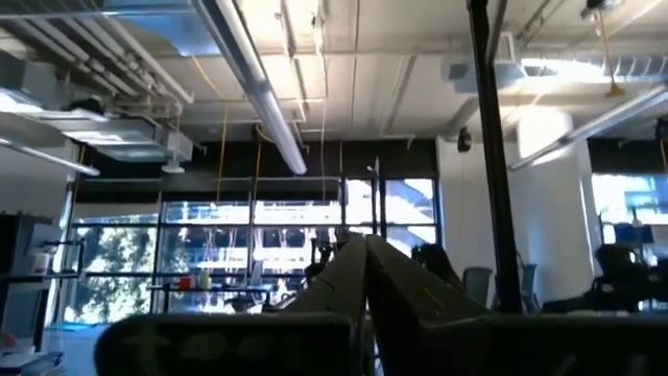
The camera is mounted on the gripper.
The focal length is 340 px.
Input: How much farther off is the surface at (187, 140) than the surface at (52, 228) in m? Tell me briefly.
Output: 0.84 m, approximately.
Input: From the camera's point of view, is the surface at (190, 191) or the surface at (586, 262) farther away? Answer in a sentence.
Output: It's the surface at (190, 191).
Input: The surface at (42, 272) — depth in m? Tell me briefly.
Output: 3.57 m or so.
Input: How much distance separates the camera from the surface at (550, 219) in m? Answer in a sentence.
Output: The surface at (550, 219) sits about 4.05 m away.
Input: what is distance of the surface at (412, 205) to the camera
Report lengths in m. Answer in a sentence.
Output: The surface at (412, 205) sits about 4.47 m away.
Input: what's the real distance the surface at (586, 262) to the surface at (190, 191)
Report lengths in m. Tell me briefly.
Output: roughly 4.97 m
